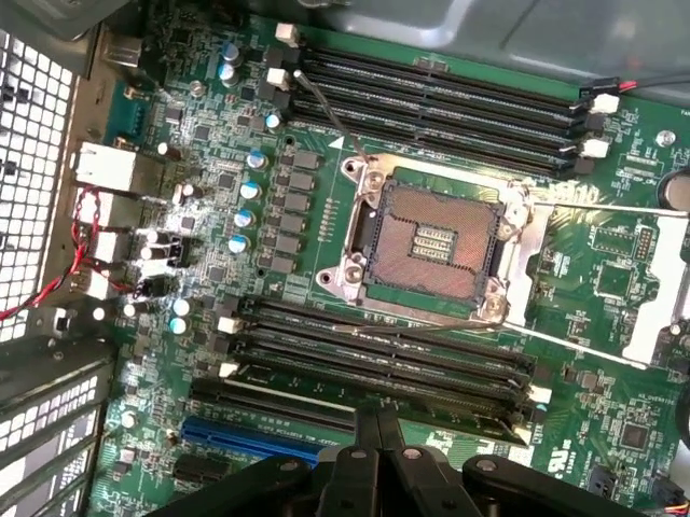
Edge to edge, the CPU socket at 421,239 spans 9 centimeters.
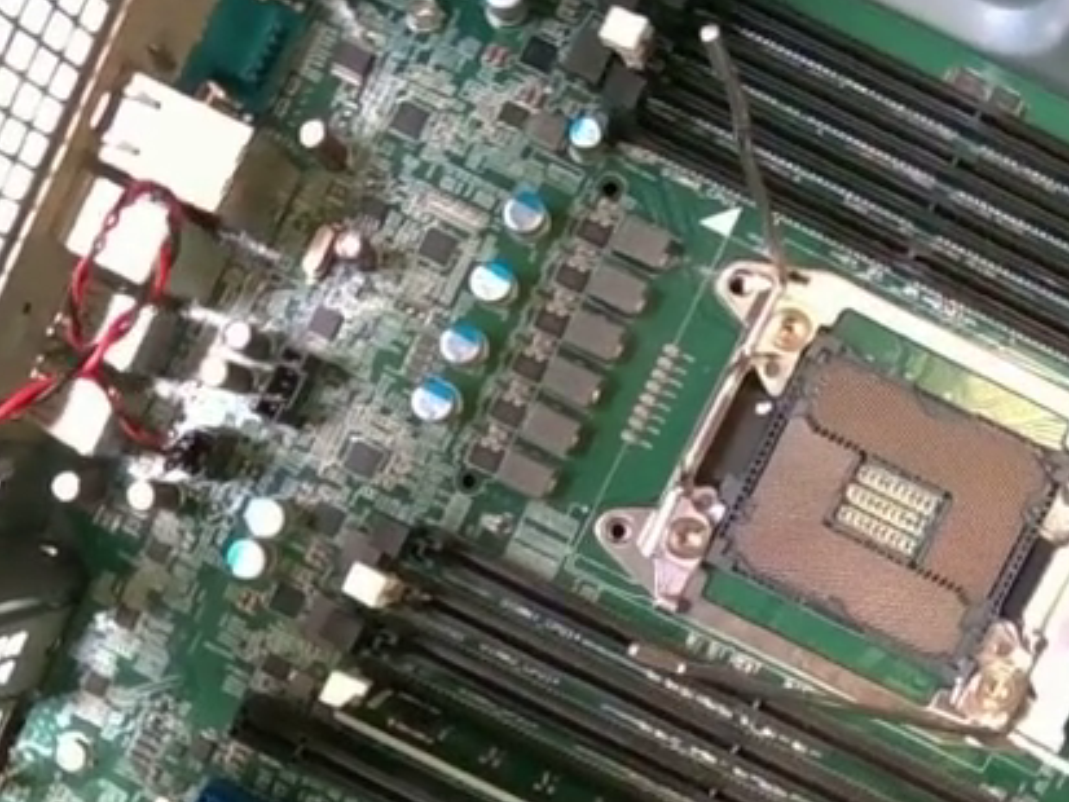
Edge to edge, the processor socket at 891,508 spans 6 centimeters.
